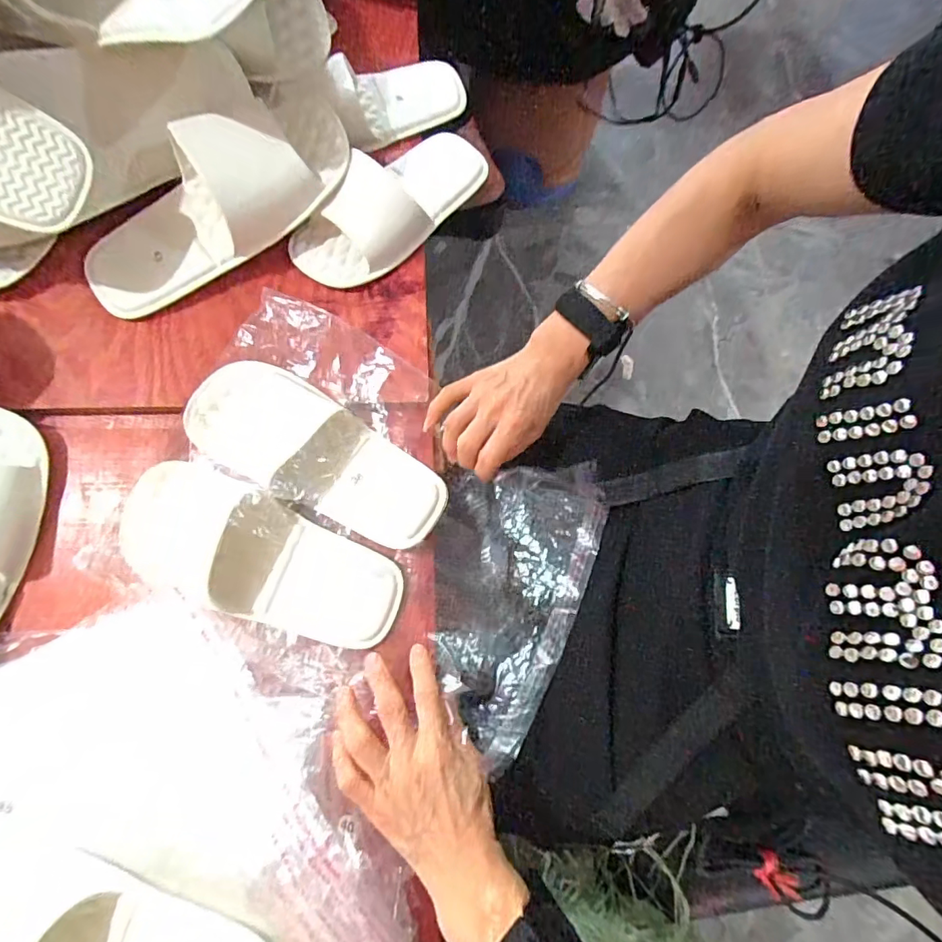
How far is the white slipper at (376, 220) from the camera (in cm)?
48.7
